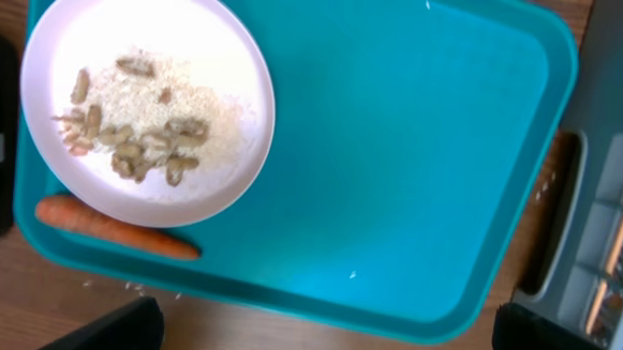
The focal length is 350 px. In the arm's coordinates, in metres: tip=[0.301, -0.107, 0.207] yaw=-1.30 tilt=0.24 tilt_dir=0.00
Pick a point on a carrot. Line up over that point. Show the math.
Carrot: at (62, 212)
Going straight down, the gripper lands at: (312, 179)
Offset right in the picture: about -0.197 m
Offset up in the picture: about -0.022 m
Picture right, in the arm's axes = (cos(yaw), sin(yaw)) = (cos(-1.30), sin(-1.30)) = (0.267, -0.964)
Picture up, in the arm's axes = (-sin(yaw), cos(yaw)) = (0.964, 0.267)
Move = offset right * picture right + offset up * picture up = -0.197 * (0.267, -0.964) + (-0.022) * (0.964, 0.267) = (-0.074, 0.184) m
Goal = tip + move = (0.301, -0.107) + (-0.074, 0.184) = (0.227, 0.077) m
Distance to move = sqrt((-0.074)^2 + 0.184^2) = 0.198 m
Already lined up (within 0.02 m)? 0.198 >= 0.02, so no
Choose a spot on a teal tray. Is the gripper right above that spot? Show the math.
Teal tray: at (357, 244)
Going straight down, the gripper lands at: (312, 179)
Offset right in the picture: about 0.040 m
Offset up in the picture: about -0.061 m
Picture right, in the arm's axes = (cos(yaw), sin(yaw)) = (cos(-1.30), sin(-1.30)) = (0.267, -0.964)
Picture up, in the arm's axes = (-sin(yaw), cos(yaw)) = (0.964, 0.267)
Move = offset right * picture right + offset up * picture up = 0.040 * (0.267, -0.964) + (-0.061) * (0.964, 0.267) = (-0.048, -0.055) m
Goal = tip + move = (0.301, -0.107) + (-0.048, -0.055) = (0.253, -0.162) m
Distance to move = sqrt((-0.048)^2 + (-0.055)^2) = 0.073 m
Lined up (within 0.02 m)? 0.073 >= 0.02, so no
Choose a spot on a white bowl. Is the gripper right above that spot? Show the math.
White bowl: at (86, 31)
Going straight down, the gripper lands at: (312, 179)
Offset right in the picture: about -0.171 m
Offset up in the picture: about 0.115 m
Picture right, in the arm's axes = (cos(yaw), sin(yaw)) = (cos(-1.30), sin(-1.30)) = (0.267, -0.964)
Picture up, in the arm's axes = (-sin(yaw), cos(yaw)) = (0.964, 0.267)
Move = offset right * picture right + offset up * picture up = -0.171 * (0.267, -0.964) + 0.115 * (0.964, 0.267) = (0.065, 0.196) m
Goal = tip + move = (0.301, -0.107) + (0.065, 0.196) = (0.366, 0.089) m
Distance to move = sqrt(0.065^2 + 0.196^2) = 0.206 m
Lined up (within 0.02 m)? 0.206 >= 0.02, so no
